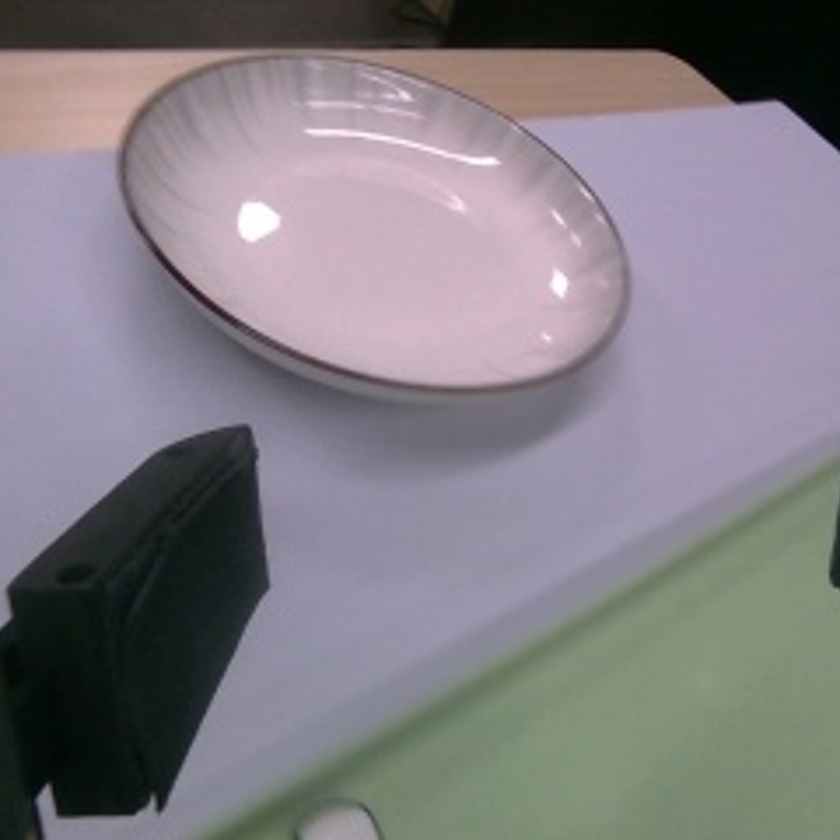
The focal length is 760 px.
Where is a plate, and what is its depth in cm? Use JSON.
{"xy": [376, 229], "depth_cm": 30.4}
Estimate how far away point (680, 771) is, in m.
0.202
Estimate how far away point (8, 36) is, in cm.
139.8
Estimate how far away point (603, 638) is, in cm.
21.8
